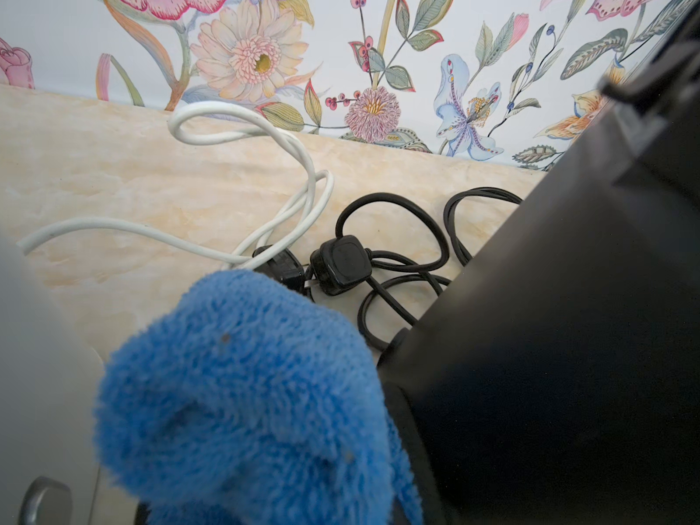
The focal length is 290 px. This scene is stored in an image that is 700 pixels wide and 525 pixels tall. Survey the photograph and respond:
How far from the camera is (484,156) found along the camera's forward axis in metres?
0.590

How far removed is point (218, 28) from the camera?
13.17 inches

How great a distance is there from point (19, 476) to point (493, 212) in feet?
1.589

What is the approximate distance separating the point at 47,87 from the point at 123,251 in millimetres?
281

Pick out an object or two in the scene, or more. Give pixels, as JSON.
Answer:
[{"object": "fluffy blue cloth", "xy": [242, 386]}]

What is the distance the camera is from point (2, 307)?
8.9 centimetres

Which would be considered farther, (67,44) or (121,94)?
(121,94)

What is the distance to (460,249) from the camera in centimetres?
33.0

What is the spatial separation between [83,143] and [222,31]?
0.635 ft

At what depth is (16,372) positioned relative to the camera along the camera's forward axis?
9.4 cm

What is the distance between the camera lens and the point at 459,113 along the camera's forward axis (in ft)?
1.658

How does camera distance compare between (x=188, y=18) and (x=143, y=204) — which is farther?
(x=188, y=18)

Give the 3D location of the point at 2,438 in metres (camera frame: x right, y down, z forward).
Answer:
(-0.107, 0.051, 0.087)

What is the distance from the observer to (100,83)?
1.114ft

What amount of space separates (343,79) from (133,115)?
0.885ft

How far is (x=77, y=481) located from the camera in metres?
0.125

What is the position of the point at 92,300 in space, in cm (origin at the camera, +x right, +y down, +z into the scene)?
(-17.2, 2.4, 19.1)

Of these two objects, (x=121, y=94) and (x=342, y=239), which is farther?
(x=121, y=94)
